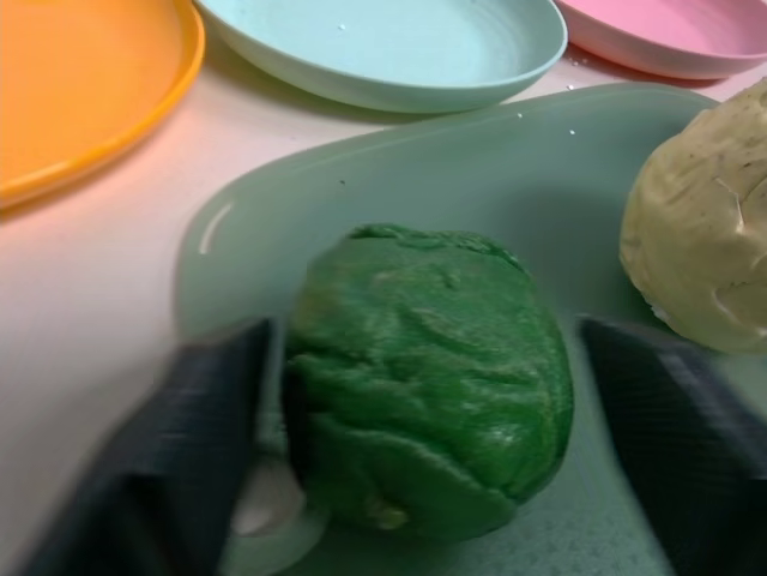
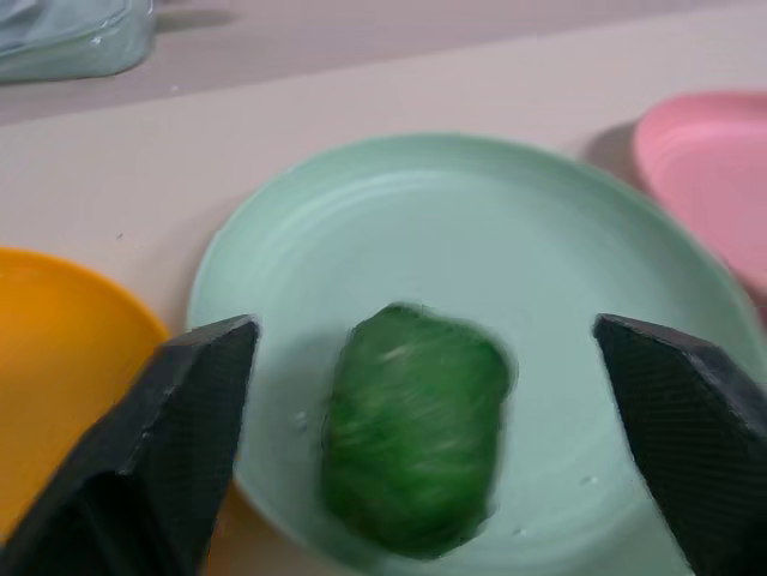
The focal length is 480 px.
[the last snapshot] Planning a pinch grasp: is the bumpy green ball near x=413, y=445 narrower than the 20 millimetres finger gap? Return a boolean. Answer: False
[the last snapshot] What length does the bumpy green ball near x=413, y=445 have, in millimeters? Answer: It's about 59 millimetres long.
